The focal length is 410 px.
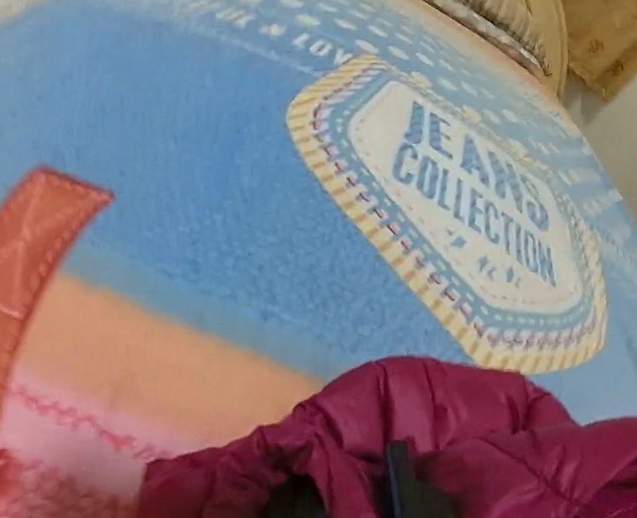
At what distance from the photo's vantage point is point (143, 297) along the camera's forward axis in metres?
0.14

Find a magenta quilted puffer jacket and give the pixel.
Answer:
[599,495]

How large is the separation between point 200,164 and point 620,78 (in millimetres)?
1780

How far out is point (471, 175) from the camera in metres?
0.32

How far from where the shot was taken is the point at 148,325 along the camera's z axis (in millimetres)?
134

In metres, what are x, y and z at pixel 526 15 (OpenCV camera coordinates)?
(0.624, -0.839, 1.037)

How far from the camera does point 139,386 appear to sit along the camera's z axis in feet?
0.39

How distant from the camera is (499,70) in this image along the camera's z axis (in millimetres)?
759

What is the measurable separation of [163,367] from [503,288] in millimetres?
210

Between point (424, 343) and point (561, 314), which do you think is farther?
point (561, 314)

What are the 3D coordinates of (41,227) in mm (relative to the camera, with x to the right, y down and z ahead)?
(-111, -19, 137)

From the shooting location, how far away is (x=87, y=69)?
0.21 meters

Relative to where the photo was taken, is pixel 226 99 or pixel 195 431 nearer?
pixel 195 431

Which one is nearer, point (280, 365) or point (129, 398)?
point (129, 398)

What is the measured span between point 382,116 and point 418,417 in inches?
9.92

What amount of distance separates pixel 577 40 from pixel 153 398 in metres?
1.75

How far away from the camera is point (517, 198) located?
1.126 feet

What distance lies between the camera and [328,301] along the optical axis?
174 millimetres
